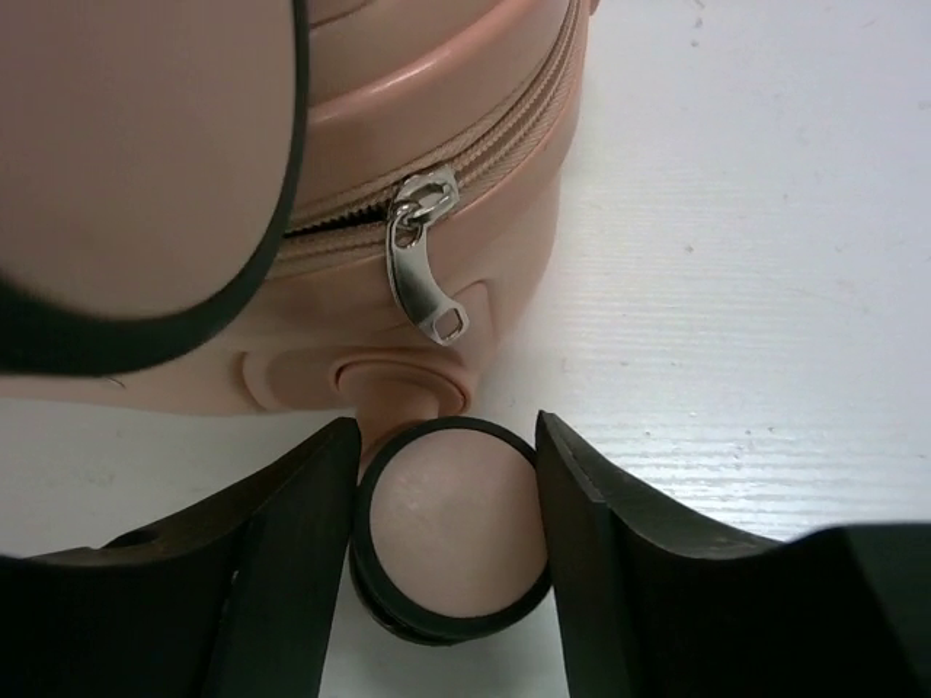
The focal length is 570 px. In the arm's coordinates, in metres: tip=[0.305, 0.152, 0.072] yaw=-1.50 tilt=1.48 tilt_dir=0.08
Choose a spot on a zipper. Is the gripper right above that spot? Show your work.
Zipper: pixel (389, 218)
Where the gripper would land: (446, 424)
Error right in the image ≈ -0.003 m
Error up in the image ≈ 0.014 m
Image right, in the arm's axes = (cos(yaw), sin(yaw)) = (cos(-1.50), sin(-1.50)) = (0.071, -0.997)
Image up, in the arm's axes = (-sin(yaw), cos(yaw)) = (0.997, 0.071)
Move = error right × image right + error up × image up = -0.003 × (0.071, -0.997) + 0.014 × (0.997, 0.071) = (0.014, 0.004) m
New position = tip + move = (0.305, 0.152) + (0.014, 0.004) = (0.319, 0.156) m
Length of the move = √(0.014² + 0.004²) = 0.015 m
Lined up (within 0.02 m)? 0.015 < 0.02, so yes
